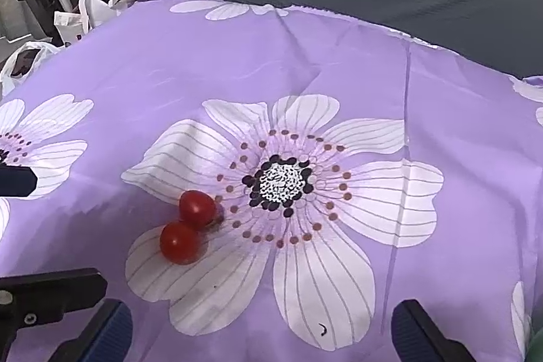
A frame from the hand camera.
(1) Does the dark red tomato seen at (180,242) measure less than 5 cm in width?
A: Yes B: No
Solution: A
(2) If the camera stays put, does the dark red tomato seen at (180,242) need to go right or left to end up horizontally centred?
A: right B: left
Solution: A
